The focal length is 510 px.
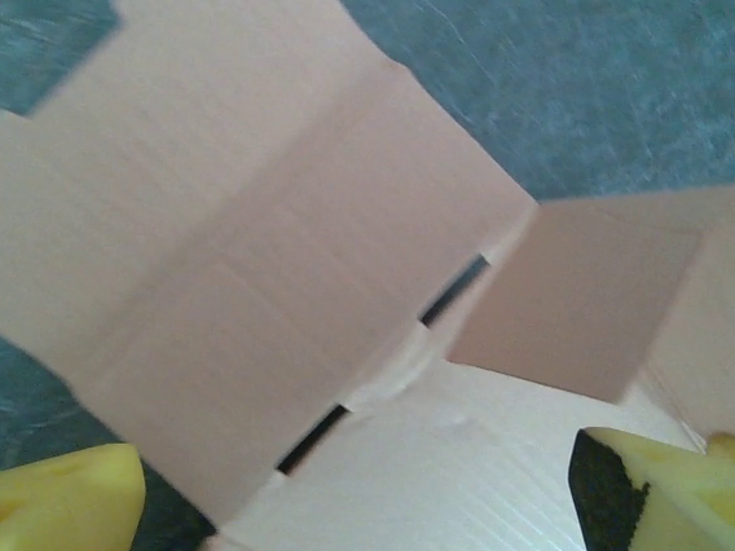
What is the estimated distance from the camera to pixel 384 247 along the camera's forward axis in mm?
118

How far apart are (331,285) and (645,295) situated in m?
0.06

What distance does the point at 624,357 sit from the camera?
0.08 m

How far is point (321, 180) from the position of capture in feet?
0.38

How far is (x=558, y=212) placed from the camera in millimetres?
111

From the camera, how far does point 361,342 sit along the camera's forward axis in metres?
0.12

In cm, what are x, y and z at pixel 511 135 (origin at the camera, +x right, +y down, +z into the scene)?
(4.6, -4.5, 16.2)

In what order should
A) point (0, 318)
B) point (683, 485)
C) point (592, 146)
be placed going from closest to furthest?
1. point (683, 485)
2. point (0, 318)
3. point (592, 146)

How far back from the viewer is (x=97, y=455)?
0.08m

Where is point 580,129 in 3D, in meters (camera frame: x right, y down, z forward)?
(0.073, -0.050, 0.175)

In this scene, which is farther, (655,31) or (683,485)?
(655,31)

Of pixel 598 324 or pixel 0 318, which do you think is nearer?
pixel 598 324

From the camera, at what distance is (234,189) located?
0.372 ft

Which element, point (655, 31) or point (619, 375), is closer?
point (619, 375)

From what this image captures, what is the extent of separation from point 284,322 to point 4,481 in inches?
2.32

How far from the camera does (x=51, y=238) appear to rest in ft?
0.35

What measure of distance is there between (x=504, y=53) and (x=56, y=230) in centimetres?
13.6

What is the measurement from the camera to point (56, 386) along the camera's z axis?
11.0 centimetres

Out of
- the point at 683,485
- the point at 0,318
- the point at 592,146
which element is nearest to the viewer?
the point at 683,485

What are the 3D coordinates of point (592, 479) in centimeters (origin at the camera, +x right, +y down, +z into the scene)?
(3.6, 3.3, 8.3)

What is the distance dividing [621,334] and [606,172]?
12.0 cm

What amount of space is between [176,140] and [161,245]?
0.02 metres

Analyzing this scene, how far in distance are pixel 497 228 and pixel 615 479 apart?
5.8cm
